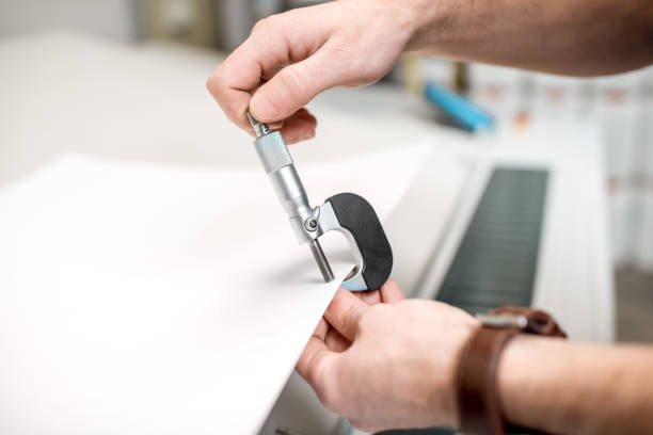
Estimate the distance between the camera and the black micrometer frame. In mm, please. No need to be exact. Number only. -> 594
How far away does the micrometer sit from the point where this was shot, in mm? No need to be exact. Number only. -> 579
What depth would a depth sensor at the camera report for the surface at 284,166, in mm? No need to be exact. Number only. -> 573
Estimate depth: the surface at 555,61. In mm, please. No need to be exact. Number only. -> 763
